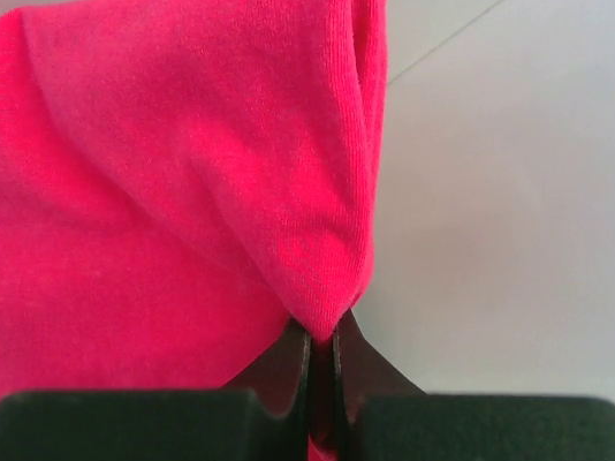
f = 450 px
Which of the point at (224, 287) or the point at (317, 85) is the shorter distance from the camera?
Answer: point at (317, 85)
Which of the point at (301, 163) or the point at (584, 33) is the shorter distance from the camera?
Answer: point at (301, 163)
Which of the point at (58, 264) or the point at (149, 87) is the shorter distance from the camera?
Answer: point at (149, 87)
Distance of the point at (369, 304) from the lens, in cm?
Answer: 40.7
Kindly provide the distance between the point at (224, 287) and the point at (317, 85). I need it in cm.
Answer: 6.9
how far between the point at (369, 304) and the point at (149, 87)
I need it in cm.
Answer: 31.2
